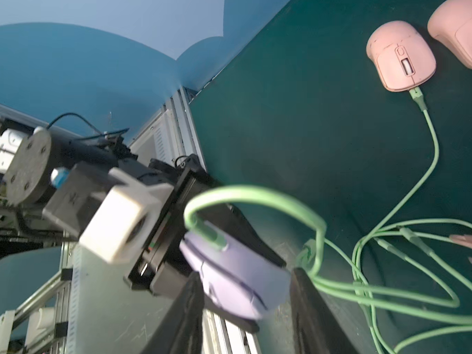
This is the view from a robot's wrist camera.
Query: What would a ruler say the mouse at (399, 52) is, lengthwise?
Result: ~3.6 in
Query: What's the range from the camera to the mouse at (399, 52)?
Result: ~11.8 in
